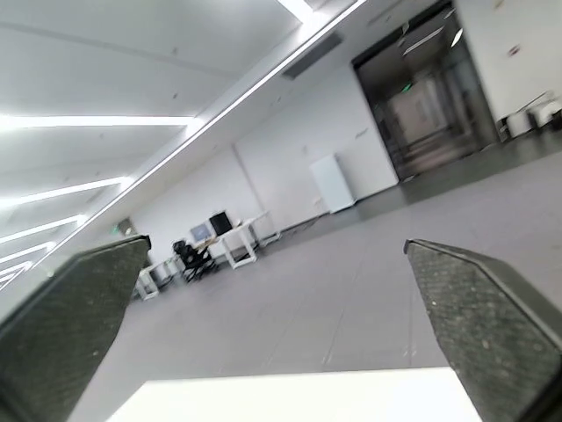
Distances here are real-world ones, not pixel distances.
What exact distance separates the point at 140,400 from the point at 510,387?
0.822 m

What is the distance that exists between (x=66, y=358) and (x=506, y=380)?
93 millimetres

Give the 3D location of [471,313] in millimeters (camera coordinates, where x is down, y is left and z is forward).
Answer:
(21, -46, 64)

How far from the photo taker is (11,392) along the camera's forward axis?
0.152ft

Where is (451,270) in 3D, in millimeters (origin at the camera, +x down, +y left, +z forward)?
(12, -46, 71)

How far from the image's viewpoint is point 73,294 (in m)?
0.061

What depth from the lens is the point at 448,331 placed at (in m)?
0.073

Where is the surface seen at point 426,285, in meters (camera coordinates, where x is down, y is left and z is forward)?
(0.019, -0.045, 0.083)

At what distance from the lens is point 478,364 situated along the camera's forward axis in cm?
6.2

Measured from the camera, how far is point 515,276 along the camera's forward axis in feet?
0.189

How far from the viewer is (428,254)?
82mm

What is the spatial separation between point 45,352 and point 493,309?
0.305ft

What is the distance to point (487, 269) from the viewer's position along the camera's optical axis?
0.198 feet

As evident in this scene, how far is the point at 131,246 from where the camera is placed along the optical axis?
86mm

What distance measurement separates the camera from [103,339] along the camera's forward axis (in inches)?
2.82
